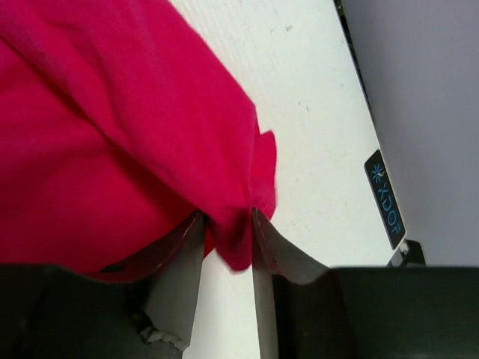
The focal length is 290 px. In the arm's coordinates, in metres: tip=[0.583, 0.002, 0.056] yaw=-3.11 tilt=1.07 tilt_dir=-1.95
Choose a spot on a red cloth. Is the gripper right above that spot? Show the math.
Red cloth: pixel (129, 130)
Spot straight below the gripper: (227, 216)
Offset right in the image ≈ -0.047 m
Offset up in the image ≈ 0.039 m
Image right, in the arm's axes = (cos(yaw), sin(yaw)) = (cos(-3.11), sin(-3.11)) = (-1.000, -0.032)
Image up, in the arm's axes = (-sin(yaw), cos(yaw)) = (0.032, -1.000)
Move = offset right × image right + offset up × image up = -0.047 × (-1.000, -0.032) + 0.039 × (0.032, -1.000) = (0.048, -0.037) m
New position = tip + move = (0.583, 0.002) + (0.048, -0.037) = (0.631, -0.035) m
Distance to move = √(0.048² + (-0.037)²) = 0.061 m
Lined up (within 0.02 m)? 0.061 ≥ 0.02, so no
